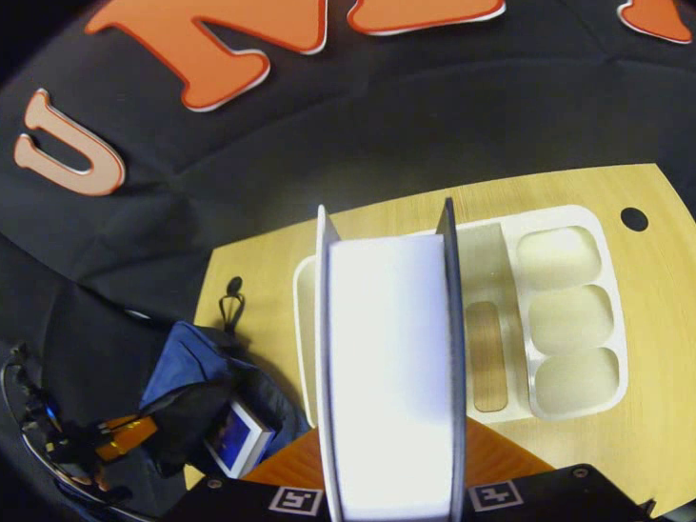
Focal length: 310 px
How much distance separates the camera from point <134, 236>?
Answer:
~585 mm
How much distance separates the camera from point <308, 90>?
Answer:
~328 mm
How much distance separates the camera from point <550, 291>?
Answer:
~256 mm
